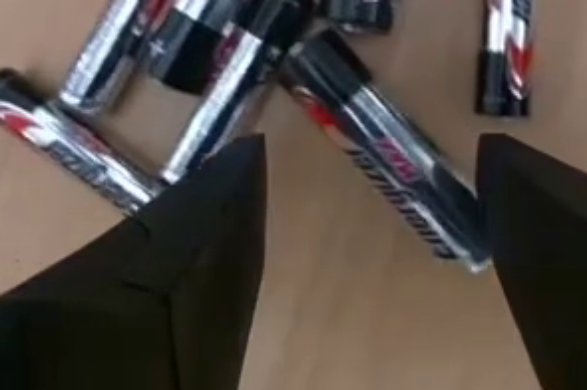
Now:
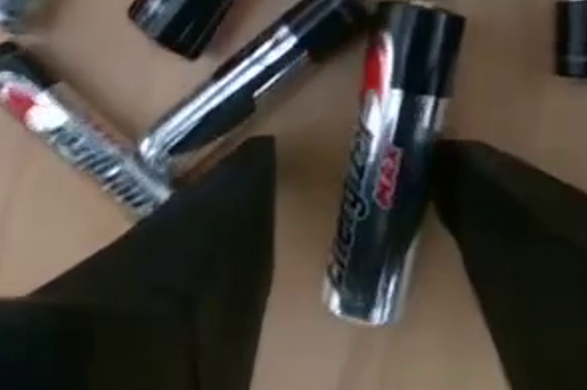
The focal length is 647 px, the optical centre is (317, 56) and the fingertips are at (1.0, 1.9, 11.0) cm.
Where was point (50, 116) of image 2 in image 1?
[45, 134]
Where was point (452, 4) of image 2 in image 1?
[387, 54]
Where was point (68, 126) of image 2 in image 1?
[62, 143]
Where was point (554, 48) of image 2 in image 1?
[475, 90]
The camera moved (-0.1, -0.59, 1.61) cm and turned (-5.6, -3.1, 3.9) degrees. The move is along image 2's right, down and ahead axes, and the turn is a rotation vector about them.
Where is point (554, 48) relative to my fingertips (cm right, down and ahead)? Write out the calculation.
In image 1: (475, 90)
Lens distortion: small
Without the rotation = (475, 90) rotated by (5.6, 3.1, -3.9) degrees = (513, 15)
Disparity in x = 513 - 554 = -41 px
Pixels from centre = 513 - 317 = 196 px
Depth = (focal length × move right - pixels from centre × move ahead) / disparity = (647 × (-0.1) - 196 × 1.61) / (-41) = (-64.7 - 315.56) / (-41) = -380.26 / (-41) = 9.3 cm
Right of the camera = (x - centre x) × depth / focal length = (554 - 317) × 9.3 / 647 = 3.4 cm
Down from the camera = (y - centre y) × depth / focal length = (48 - 56) × 9.3 / 647 = -0.1 cm
From the fingertips = (right, down, depth) - fingertips = (3.4, -0.1, 9.3) - (1.0, 1.9, 11.0) = (2.4, -2.0, -1.7) cm
Between the fingers? no
